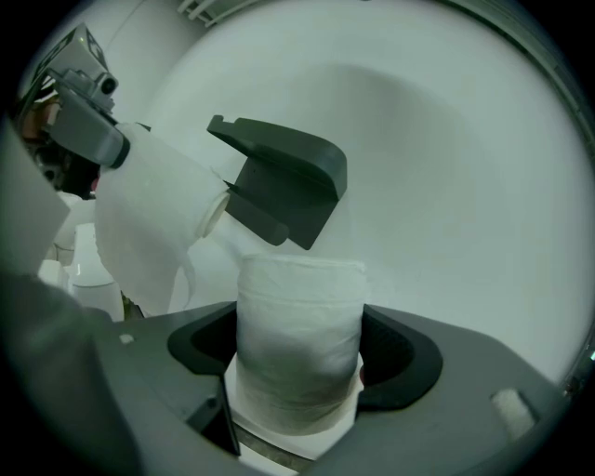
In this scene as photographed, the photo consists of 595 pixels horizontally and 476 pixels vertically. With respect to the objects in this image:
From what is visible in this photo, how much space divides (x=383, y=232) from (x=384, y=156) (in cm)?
10.0

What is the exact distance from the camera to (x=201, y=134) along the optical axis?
0.263 m

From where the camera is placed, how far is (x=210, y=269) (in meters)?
0.255

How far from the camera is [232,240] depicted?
0.754 ft

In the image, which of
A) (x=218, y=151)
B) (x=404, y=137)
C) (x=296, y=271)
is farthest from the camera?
(x=218, y=151)

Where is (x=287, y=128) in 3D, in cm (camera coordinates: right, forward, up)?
(-0.9, 9.2, 8.1)

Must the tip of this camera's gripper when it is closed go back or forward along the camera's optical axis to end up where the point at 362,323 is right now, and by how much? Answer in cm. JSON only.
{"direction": "back", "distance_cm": 4.2}

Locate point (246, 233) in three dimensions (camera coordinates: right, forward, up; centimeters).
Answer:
(-8.6, 22.0, 0.2)

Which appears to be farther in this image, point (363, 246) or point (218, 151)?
point (218, 151)

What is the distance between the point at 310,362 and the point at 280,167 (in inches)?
8.52

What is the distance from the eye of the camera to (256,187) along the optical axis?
0.688 ft

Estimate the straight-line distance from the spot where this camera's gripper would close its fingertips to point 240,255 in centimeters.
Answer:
15.3

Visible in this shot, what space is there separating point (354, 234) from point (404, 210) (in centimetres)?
7.1

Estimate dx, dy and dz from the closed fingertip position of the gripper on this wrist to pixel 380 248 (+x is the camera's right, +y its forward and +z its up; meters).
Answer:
(0.108, 0.052, 0.036)

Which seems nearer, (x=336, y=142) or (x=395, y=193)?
(x=395, y=193)

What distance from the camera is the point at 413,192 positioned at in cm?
14.3

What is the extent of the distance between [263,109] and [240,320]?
316 millimetres

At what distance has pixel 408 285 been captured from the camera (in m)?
0.147

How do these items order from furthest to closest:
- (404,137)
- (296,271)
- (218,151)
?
(218,151)
(404,137)
(296,271)

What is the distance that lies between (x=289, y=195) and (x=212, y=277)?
227 mm

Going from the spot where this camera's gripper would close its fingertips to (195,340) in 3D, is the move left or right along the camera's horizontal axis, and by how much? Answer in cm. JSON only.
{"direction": "left", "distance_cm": 3.2}

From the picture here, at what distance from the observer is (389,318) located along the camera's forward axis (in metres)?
0.051

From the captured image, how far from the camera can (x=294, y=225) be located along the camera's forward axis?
0.191m

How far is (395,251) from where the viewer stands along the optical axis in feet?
0.502

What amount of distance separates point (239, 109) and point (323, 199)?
27.5 centimetres

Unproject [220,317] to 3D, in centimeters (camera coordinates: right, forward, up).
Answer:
(-3.7, 5.5, -3.9)

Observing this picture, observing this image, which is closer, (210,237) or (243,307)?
(243,307)
